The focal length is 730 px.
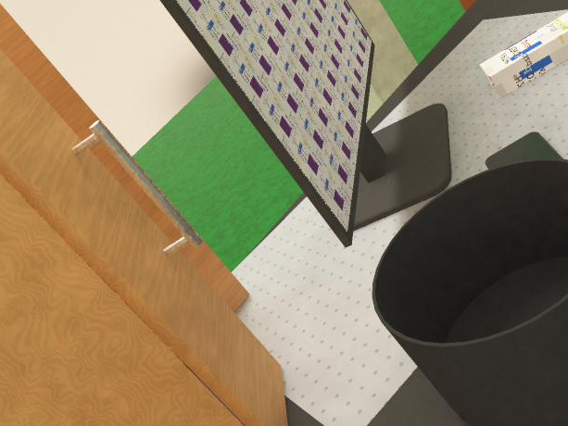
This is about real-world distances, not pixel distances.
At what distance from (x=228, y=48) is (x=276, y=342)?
34.5 centimetres

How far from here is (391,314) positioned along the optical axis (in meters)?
0.610

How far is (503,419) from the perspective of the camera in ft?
1.785

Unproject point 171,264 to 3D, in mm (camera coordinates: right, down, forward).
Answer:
(-105, 48, 685)

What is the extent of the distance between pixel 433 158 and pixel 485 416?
43.6 cm

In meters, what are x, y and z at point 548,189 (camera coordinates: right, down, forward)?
(0.225, -0.020, 0.623)

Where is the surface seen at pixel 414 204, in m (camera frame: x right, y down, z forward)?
(0.159, -0.011, 0.888)

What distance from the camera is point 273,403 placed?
717 millimetres

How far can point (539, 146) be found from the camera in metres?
0.814

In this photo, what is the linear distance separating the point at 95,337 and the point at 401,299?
260 millimetres

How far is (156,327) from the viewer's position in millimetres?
608

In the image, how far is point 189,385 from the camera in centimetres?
62.4

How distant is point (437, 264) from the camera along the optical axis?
671 millimetres

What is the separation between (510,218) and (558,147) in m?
0.192

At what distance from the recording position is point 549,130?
2.762 feet

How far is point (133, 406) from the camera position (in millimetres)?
603
